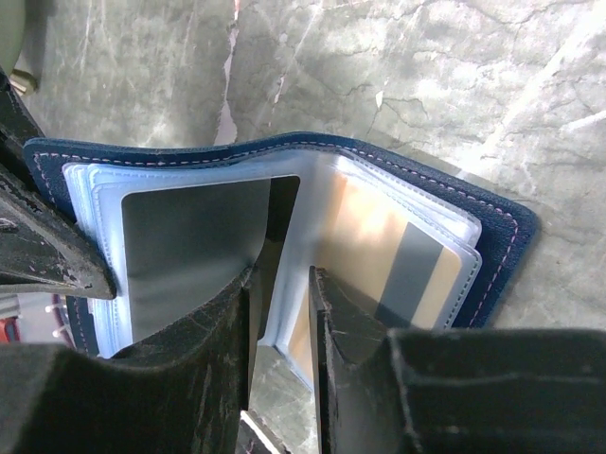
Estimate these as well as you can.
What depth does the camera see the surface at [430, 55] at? about 118 millimetres
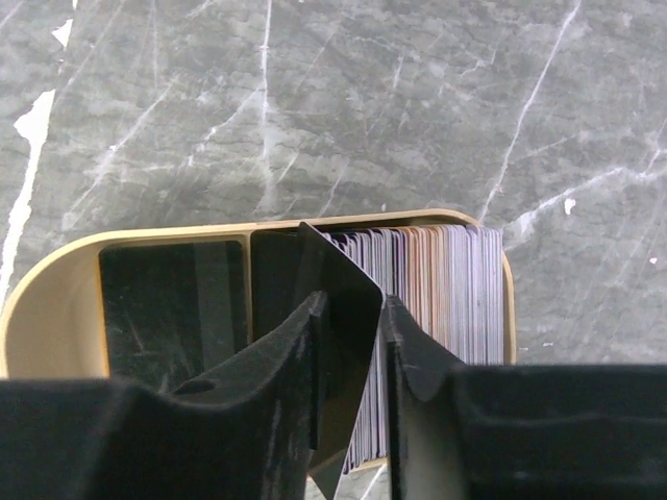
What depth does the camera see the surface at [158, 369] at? about 193 millimetres
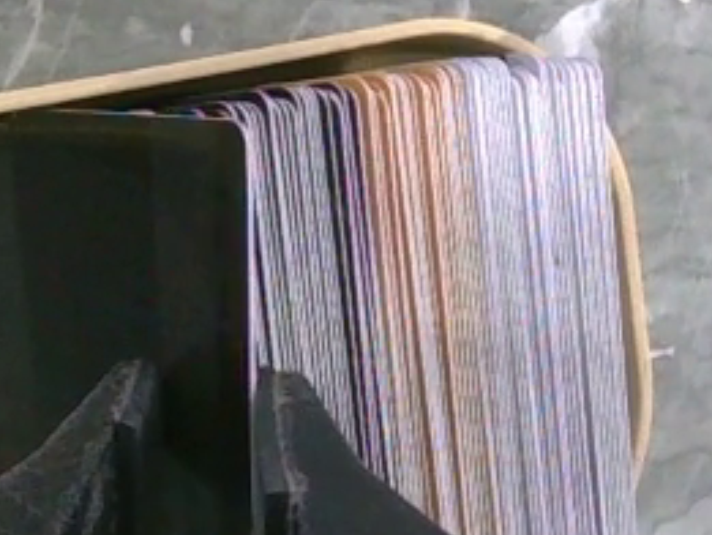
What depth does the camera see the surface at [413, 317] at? about 172 millimetres
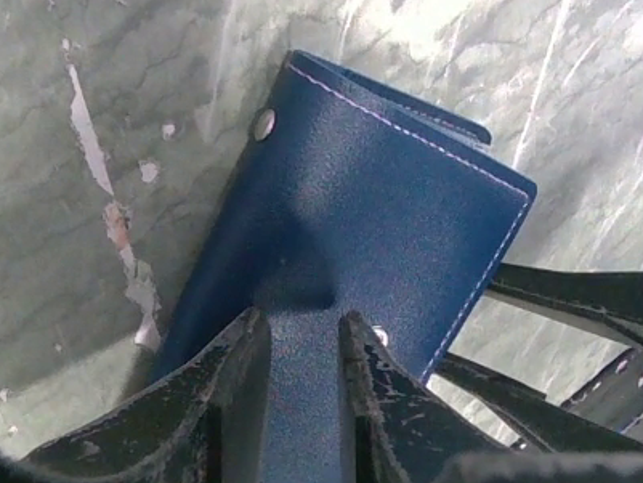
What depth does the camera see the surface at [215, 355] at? about 113 millimetres
